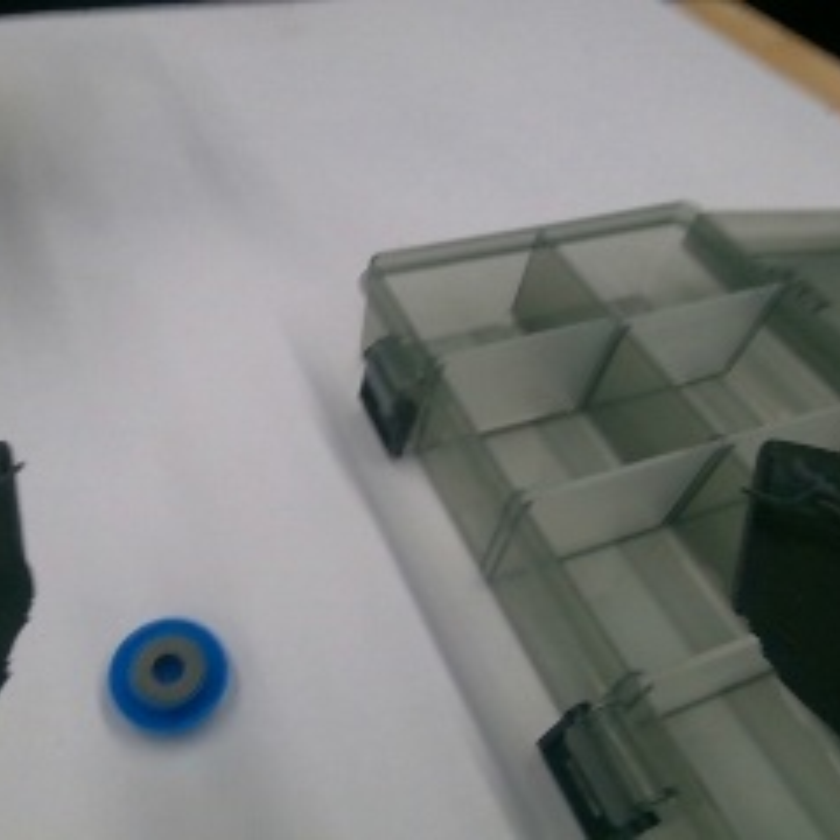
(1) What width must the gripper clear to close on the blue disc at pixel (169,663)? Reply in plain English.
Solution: The width of the blue disc at pixel (169,663) is 28 mm.
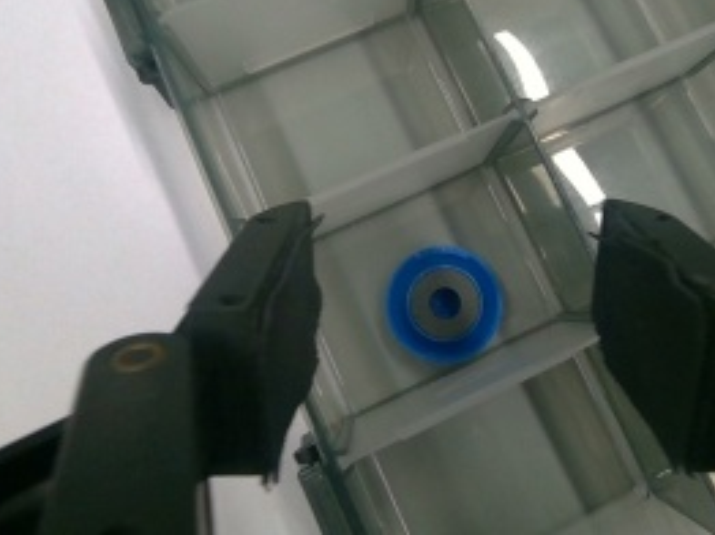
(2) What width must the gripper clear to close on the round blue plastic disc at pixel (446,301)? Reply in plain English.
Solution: The width of the round blue plastic disc at pixel (446,301) is 29 mm.
